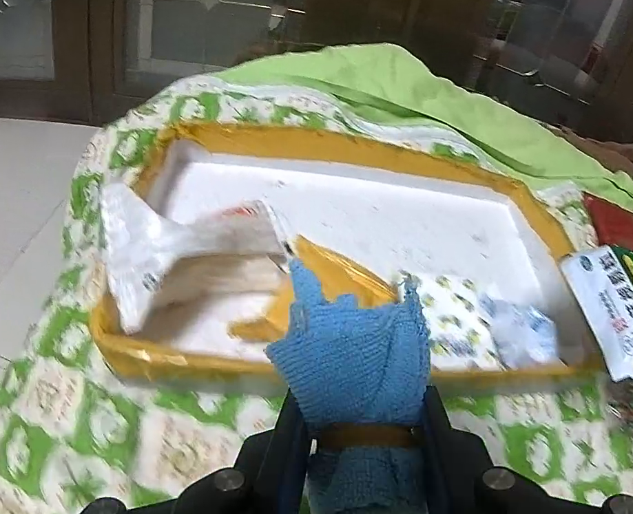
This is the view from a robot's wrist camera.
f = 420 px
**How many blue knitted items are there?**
There is one blue knitted item.

**In this photo, does the spot at (239, 313) lie less than 60 cm from the point the shot was taken from? Return a boolean.**
True

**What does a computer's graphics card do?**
It processes images and video so they can be shown on a display.

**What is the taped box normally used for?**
Holding or storing items

**How much distance separates the camera from the spot at (375, 186)? No need to be exact.**
Roughly 34 cm

**Which of the two, the white foam tray at (366, 210) or the rolled blue cloth at (357, 362), is further from the camera?**
The white foam tray

**Could you estimate how much farther the spot at (220, 61) is from the camera than the spot at (623, 314)? No need to be exact.**
Roughly 89 cm

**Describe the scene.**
A black gripper holds a blue knitted item in front of a shallow white box with yellow tape around its rim. Several packets lie inside the box, which sits on a green and white patterned cloth. A plain light green cloth is bunched up behind it, and more packets are at the right edge.

